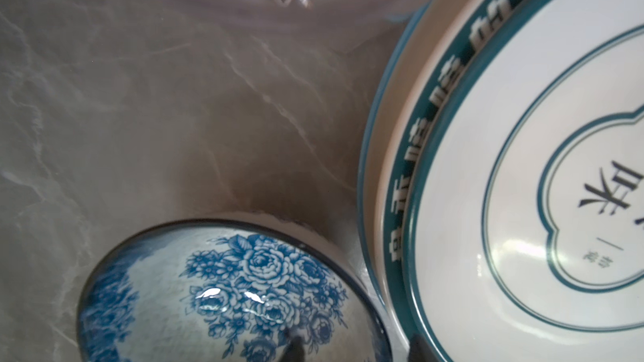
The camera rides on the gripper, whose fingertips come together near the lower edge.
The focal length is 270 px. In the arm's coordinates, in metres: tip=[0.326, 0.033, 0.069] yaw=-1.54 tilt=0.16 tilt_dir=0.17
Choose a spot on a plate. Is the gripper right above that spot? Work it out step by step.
Plate: pixel (566, 211)
Going straight down, the gripper lands at: (357, 260)
Error right in the image ≈ 0.082 m
Error up in the image ≈ 0.040 m
Image right, in the arm's axes = (cos(yaw), sin(yaw)) = (cos(-1.54), sin(-1.54)) = (0.031, -1.000)
Image up, in the arm's axes = (-sin(yaw), cos(yaw)) = (1.000, 0.031)
Move = error right × image right + error up × image up = 0.082 × (0.031, -1.000) + 0.040 × (1.000, 0.031) = (0.043, -0.081) m
Target = tip + move = (0.326, 0.033) + (0.043, -0.081) = (0.369, -0.048) m
Length of the move = √(0.043² + (-0.081)²) = 0.092 m
Lined up (within 0.02 m)? 0.092 ≥ 0.02, so no
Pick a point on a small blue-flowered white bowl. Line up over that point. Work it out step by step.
Small blue-flowered white bowl: pixel (216, 294)
Going straight down, the gripper lands at: (357, 260)
Error right in the image ≈ -0.074 m
Error up in the image ≈ -0.012 m
Image right, in the arm's axes = (cos(yaw), sin(yaw)) = (cos(-1.54), sin(-1.54)) = (0.031, -1.000)
Image up, in the arm's axes = (-sin(yaw), cos(yaw)) = (1.000, 0.031)
Move = error right × image right + error up × image up = -0.074 × (0.031, -1.000) + (-0.012) × (1.000, 0.031) = (-0.014, 0.074) m
Target = tip + move = (0.326, 0.033) + (-0.014, 0.074) = (0.312, 0.107) m
Length of the move = √((-0.014)² + 0.074²) = 0.075 m
Already lined up (within 0.02 m)? 0.075 ≥ 0.02, so no
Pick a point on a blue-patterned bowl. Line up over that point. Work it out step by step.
Blue-patterned bowl: pixel (232, 315)
Going straight down, the gripper lands at: (357, 260)
Error right in the image ≈ -0.068 m
Error up in the image ≈ -0.025 m
Image right, in the arm's axes = (cos(yaw), sin(yaw)) = (cos(-1.54), sin(-1.54)) = (0.031, -1.000)
Image up, in the arm's axes = (-sin(yaw), cos(yaw)) = (1.000, 0.031)
Move = error right × image right + error up × image up = -0.068 × (0.031, -1.000) + (-0.025) × (1.000, 0.031) = (-0.027, 0.067) m
Target = tip + move = (0.326, 0.033) + (-0.027, 0.067) = (0.299, 0.100) m
Length of the move = √((-0.027)² + 0.067²) = 0.072 m
Already lined up (within 0.02 m)? 0.072 ≥ 0.02, so no
